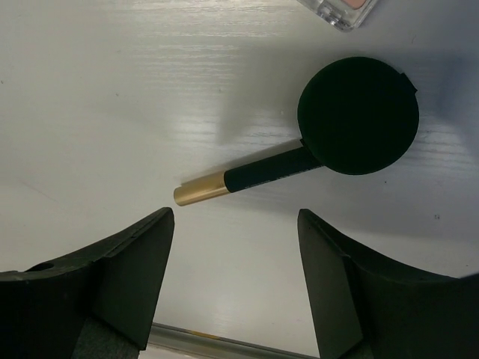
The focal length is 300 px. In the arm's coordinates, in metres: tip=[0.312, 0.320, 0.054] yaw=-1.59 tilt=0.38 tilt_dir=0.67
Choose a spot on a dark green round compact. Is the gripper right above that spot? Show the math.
Dark green round compact: pixel (358, 111)
Spot straight below the gripper: (247, 186)
Gap right in the image ≈ 0.051 m
Gap up in the image ≈ 0.052 m
Image right, in the arm's axes = (cos(yaw), sin(yaw)) = (cos(-1.59), sin(-1.59)) = (-0.019, -1.000)
Image up, in the arm's axes = (-sin(yaw), cos(yaw)) = (1.000, -0.019)
Move = gap right * image right + gap up * image up = 0.051 * (-0.019, -1.000) + 0.052 * (1.000, -0.019) = (0.051, -0.052) m
Goal = tip + move = (0.312, 0.320) + (0.051, -0.052) = (0.363, 0.268) m
Length of the move = sqrt(0.051^2 + (-0.052)^2) = 0.073 m
Lined up (within 0.02 m)? 0.073 >= 0.02, so no
